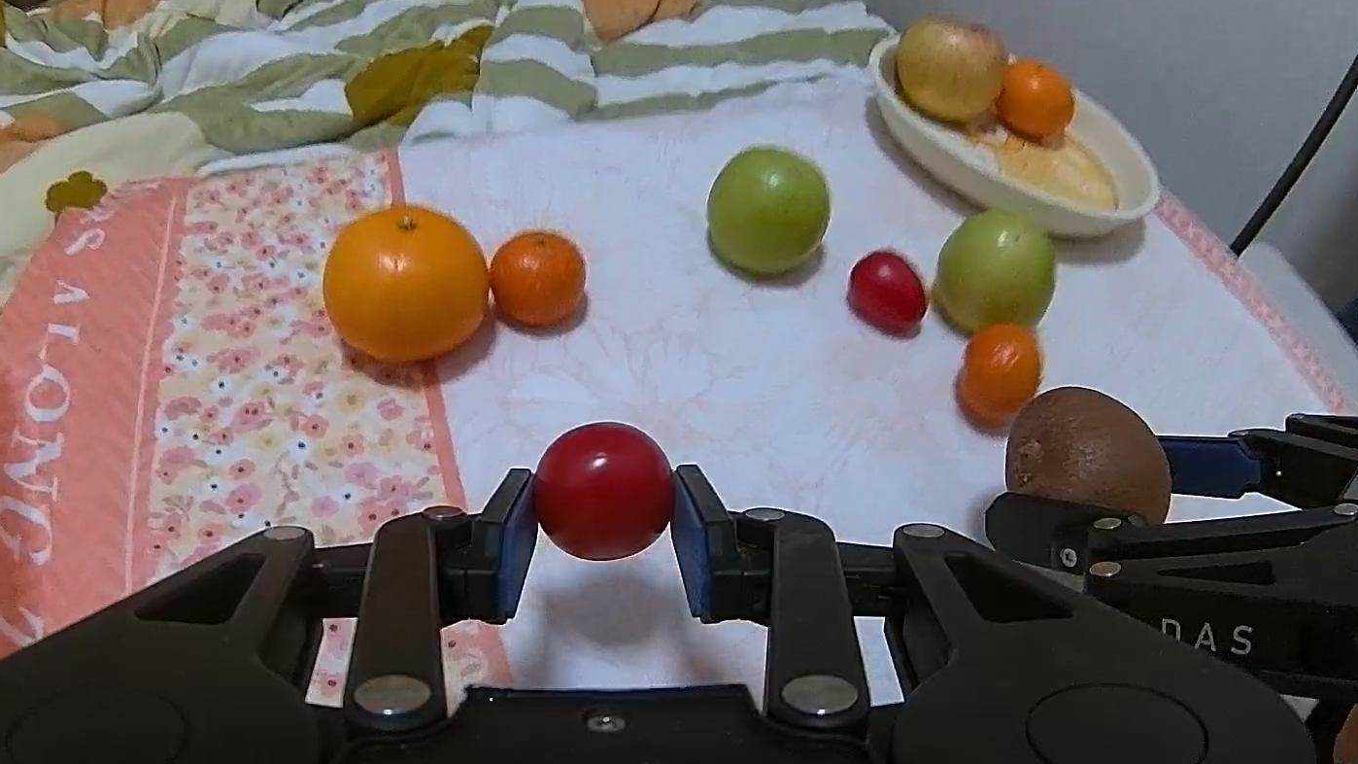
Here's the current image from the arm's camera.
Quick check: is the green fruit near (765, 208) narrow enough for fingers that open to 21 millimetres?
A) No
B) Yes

A

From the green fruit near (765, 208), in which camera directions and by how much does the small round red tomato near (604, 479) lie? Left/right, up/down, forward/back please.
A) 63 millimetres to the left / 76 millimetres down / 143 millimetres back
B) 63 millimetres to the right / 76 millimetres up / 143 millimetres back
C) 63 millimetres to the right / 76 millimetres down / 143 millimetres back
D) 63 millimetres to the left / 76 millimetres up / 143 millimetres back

A

